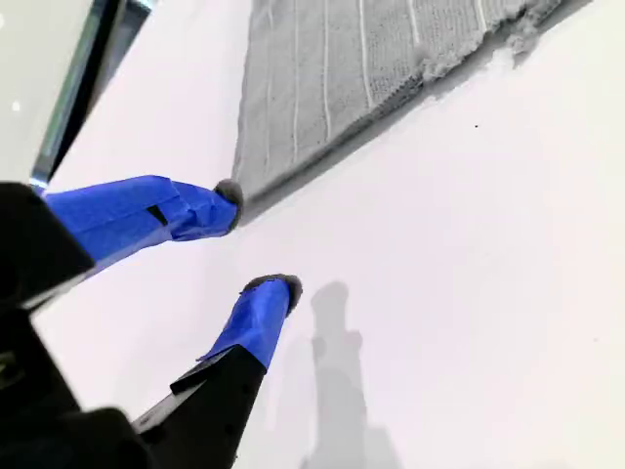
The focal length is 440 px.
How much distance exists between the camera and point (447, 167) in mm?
160

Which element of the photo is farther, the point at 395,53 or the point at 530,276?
the point at 395,53

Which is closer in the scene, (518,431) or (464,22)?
(518,431)

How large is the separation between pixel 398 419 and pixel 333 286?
0.193 feet

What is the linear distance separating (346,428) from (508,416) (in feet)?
0.194

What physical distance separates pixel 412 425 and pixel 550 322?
0.053 metres

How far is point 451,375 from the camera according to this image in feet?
0.443

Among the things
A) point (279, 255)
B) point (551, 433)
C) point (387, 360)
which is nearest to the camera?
point (551, 433)

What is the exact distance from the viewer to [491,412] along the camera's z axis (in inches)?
4.85

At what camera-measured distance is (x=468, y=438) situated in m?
0.126

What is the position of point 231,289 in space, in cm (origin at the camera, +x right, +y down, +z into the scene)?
(-4.6, 3.0, 24.0)

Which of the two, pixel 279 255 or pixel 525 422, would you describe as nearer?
pixel 525 422

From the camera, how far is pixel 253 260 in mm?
234

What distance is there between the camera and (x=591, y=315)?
11.4cm

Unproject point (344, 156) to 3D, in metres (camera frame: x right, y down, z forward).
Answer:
(0.013, -0.036, 0.205)

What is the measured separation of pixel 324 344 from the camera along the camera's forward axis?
7.00 inches

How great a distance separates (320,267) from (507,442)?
9.9 cm

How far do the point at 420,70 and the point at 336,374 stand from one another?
0.408ft

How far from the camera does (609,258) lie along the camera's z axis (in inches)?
4.52

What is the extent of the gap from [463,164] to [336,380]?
9.2cm

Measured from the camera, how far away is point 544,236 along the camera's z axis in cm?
12.8

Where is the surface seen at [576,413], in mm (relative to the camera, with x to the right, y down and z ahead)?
(64, 44, 109)

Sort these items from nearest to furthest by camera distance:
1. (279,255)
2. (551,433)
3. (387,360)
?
(551,433)
(387,360)
(279,255)
